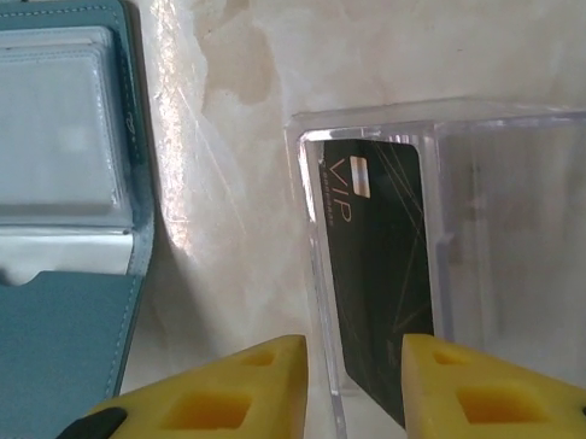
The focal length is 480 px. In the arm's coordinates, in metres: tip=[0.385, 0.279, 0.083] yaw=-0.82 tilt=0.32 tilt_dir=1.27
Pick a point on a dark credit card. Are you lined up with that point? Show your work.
Dark credit card: at (371, 179)
Going straight down, the gripper lands at: (376, 283)
Gap right in the image ~ -0.001 m
Gap up in the image ~ 0.030 m
Image right, in the arm's axes = (cos(yaw), sin(yaw)) = (cos(-0.82), sin(-0.82)) = (0.682, -0.731)
Image up, in the arm's axes = (-sin(yaw), cos(yaw)) = (0.731, 0.682)
Move = gap right * image right + gap up * image up = -0.001 * (0.682, -0.731) + 0.030 * (0.731, 0.682) = (0.021, 0.021) m
Target = tip + move = (0.385, 0.279) + (0.021, 0.021) = (0.406, 0.300) m
Distance to move = sqrt(0.021**2 + 0.021**2) = 0.030 m
Lined up (within 0.02 m)? 0.030 >= 0.02, so no
